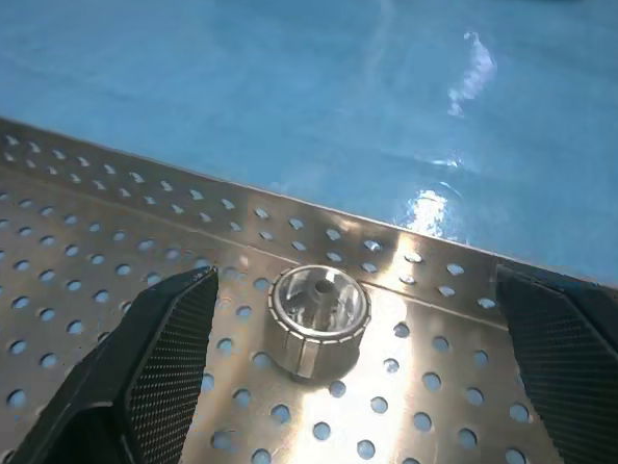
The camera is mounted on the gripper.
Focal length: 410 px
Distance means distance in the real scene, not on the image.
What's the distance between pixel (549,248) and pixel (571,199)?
Roughly 4 centimeters in a straight line.
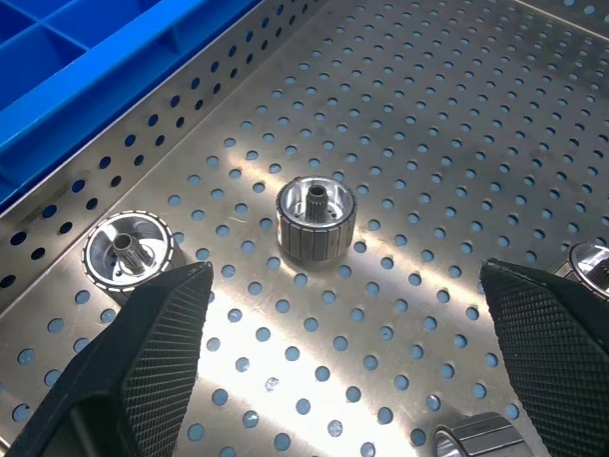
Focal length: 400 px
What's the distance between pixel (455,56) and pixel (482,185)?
Roughly 12 centimeters in a straight line.
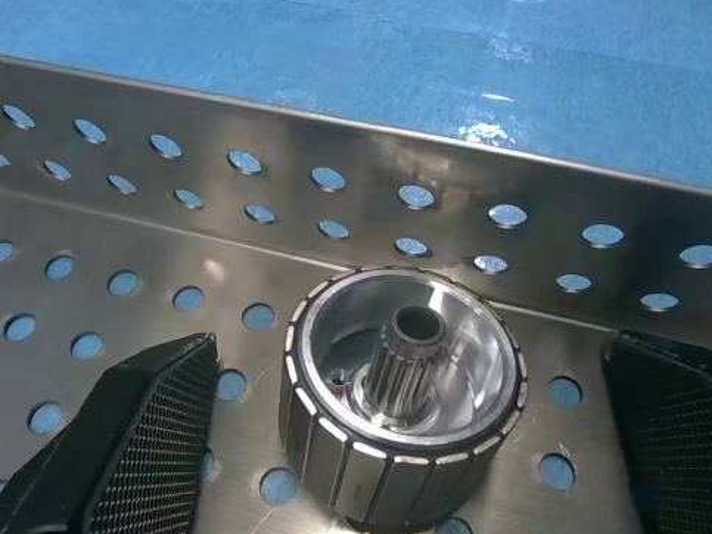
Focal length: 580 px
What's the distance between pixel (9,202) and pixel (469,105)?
Roughly 11 centimeters in a straight line.
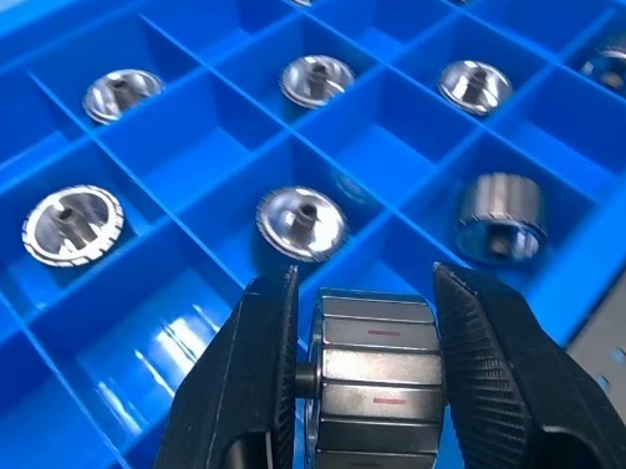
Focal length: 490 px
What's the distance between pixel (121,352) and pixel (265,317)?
Roughly 12 centimeters in a straight line.
